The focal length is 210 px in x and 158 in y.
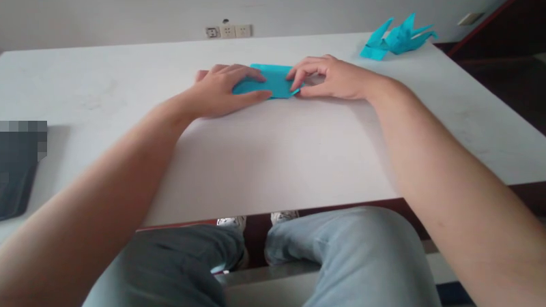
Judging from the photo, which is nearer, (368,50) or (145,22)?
(368,50)

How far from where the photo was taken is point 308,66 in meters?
0.302

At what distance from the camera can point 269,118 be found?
0.314 metres

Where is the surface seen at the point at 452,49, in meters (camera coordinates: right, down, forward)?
(1.150, -0.883, 1.304)

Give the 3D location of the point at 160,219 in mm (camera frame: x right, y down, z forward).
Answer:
(-124, 93, 243)

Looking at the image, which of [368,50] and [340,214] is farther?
[340,214]

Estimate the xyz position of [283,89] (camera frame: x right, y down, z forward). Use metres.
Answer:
(0.018, -0.140, 0.333)

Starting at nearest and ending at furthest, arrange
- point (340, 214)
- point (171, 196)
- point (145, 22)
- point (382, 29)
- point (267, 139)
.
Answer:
point (171, 196) → point (267, 139) → point (382, 29) → point (340, 214) → point (145, 22)

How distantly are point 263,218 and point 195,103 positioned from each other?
799 mm

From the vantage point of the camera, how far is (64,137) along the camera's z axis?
0.276 meters

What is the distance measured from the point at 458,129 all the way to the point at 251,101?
315 millimetres

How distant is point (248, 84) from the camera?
33.9 centimetres

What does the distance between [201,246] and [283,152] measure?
1.537 ft

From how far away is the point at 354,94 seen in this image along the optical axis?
288mm

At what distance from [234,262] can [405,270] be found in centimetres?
50.4

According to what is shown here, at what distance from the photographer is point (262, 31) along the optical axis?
3.346 feet

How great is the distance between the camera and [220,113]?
11.02 inches

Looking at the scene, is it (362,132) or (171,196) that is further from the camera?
(362,132)

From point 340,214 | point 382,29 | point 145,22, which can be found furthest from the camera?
point 145,22

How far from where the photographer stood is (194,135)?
289mm

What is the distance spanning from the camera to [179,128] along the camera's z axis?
250mm

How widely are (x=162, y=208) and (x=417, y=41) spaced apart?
0.575m

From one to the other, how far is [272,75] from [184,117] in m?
0.196
